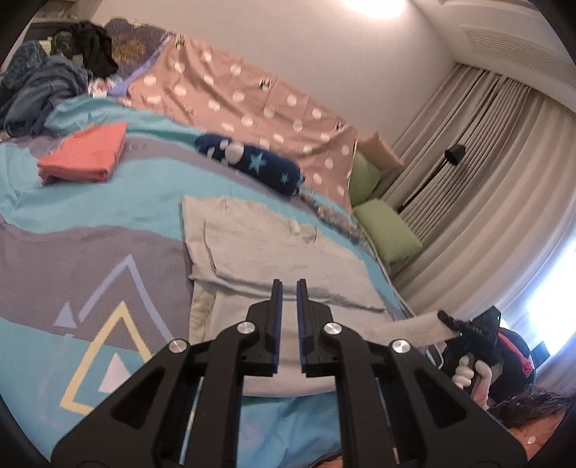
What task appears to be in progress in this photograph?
A pale beige garment appears to be being spread out or folded on a bed.
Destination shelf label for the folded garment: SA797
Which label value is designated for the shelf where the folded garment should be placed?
The folded garment should be placed on the shelf labelled SA797.
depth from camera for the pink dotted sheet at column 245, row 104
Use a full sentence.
The pink dotted sheet at column 245, row 104 has a depth from the camera of 42.2 inches.
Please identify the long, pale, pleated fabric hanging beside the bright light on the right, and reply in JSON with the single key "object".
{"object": "curtain"}
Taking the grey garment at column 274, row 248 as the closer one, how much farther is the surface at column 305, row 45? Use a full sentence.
Relative to the grey garment at column 274, row 248, the surface at column 305, row 45 is further back by 26.7 inches.
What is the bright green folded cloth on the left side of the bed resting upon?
The folded cloth on the left is coral or orange-red rather than bright green, and it rests on the patterned bed cover.
